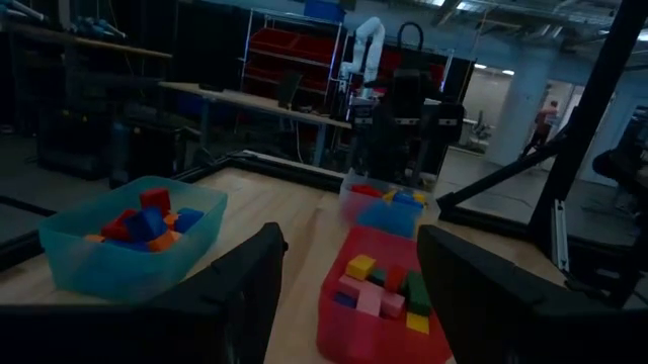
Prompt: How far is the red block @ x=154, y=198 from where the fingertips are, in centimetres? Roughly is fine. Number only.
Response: 40

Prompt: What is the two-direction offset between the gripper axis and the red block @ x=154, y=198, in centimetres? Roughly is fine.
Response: left by 24, down by 11

